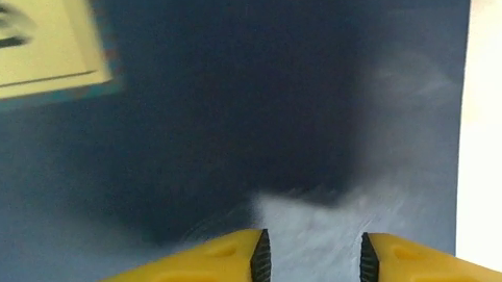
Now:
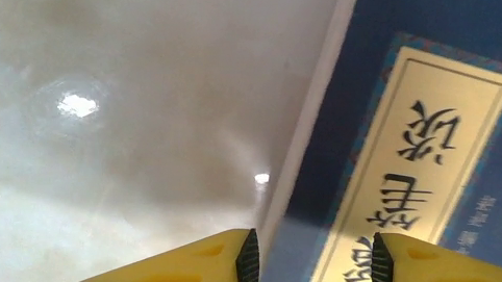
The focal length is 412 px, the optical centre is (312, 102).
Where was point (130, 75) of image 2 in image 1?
out of view
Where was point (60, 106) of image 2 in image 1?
out of view
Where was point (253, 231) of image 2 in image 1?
on the gripper
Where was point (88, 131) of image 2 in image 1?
out of view
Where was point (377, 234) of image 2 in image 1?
on the gripper
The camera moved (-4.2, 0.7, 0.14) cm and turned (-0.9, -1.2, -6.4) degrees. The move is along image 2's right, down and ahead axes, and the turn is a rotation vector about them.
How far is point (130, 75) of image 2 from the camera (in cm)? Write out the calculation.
Same point in image 1: out of view, so can't triangulate
Depth by eye ≈ 9.0 cm
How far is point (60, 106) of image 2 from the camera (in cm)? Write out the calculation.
Same point in image 1: out of view, so can't triangulate
Depth by eye ≈ 9.0 cm
